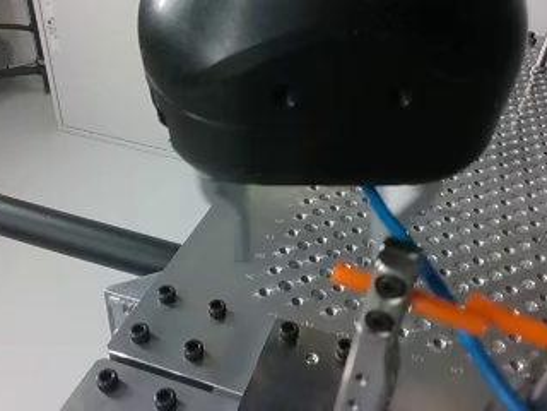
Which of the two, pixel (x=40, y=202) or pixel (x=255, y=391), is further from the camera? pixel (x=40, y=202)
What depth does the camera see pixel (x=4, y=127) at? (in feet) around 5.8 ft
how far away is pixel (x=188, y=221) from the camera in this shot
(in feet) around 4.7 ft
